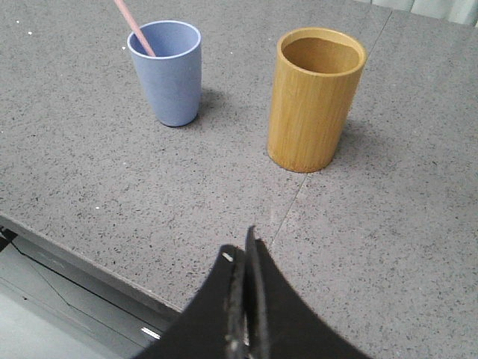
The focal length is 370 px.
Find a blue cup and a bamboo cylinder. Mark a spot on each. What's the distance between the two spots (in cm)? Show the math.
Blue cup: pixel (168, 72), depth ~ 38.8 cm
Bamboo cylinder: pixel (315, 99), depth ~ 33.5 cm
Difference in the image plane ~ 14.9 cm
Depth difference = 38.8 - 33.5 = 5.3 cm
Total distance = sqrt(difference in the image plane**2 + depth difference**2) = sqrt(14.9**2 + 5.3**2) = 15.8 cm
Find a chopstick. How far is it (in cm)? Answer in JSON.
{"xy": [135, 28], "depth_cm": 40.2}
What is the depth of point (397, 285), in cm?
33.0
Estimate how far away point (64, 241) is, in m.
0.35
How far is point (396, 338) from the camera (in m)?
0.30
